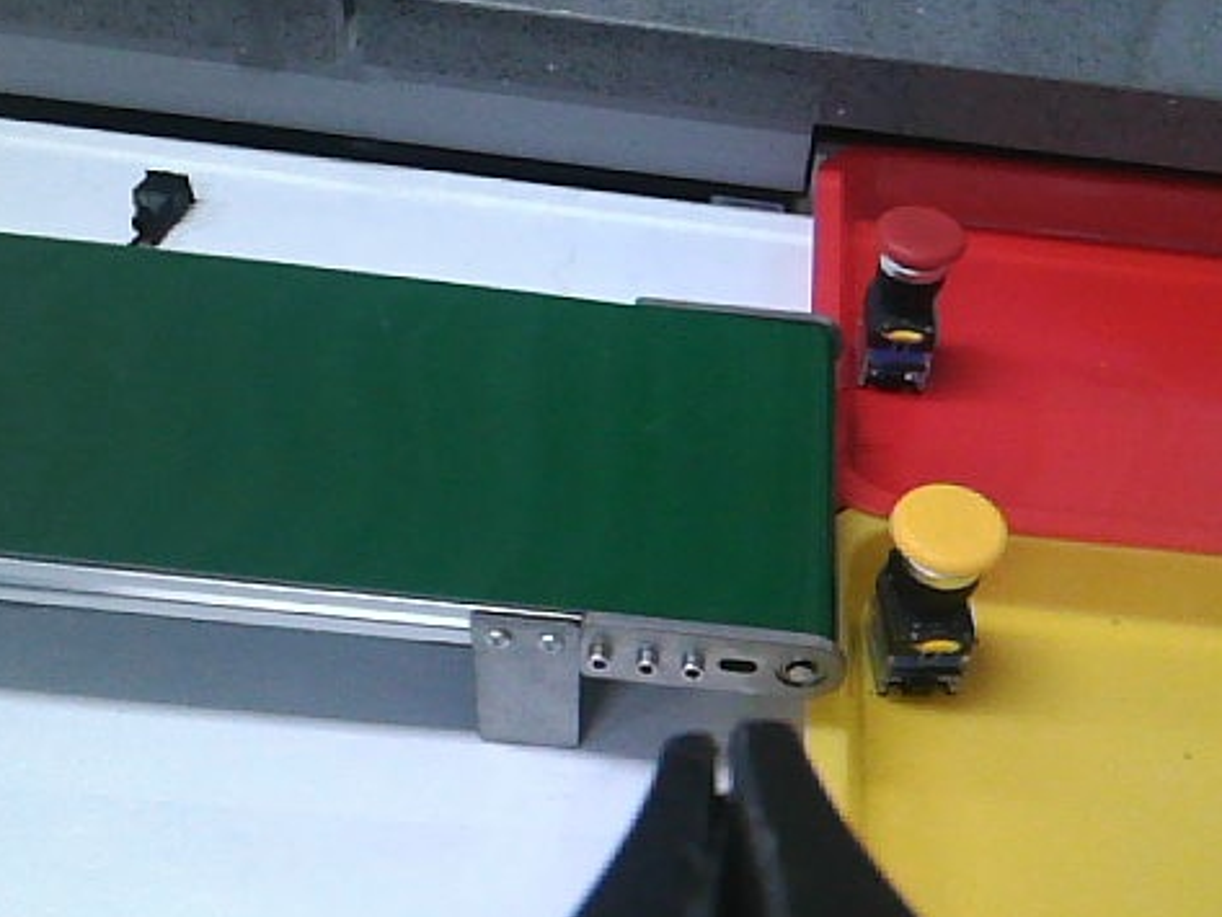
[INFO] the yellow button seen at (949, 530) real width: 1.4 inches
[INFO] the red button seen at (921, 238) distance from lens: 20.4 inches
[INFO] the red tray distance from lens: 23.3 inches
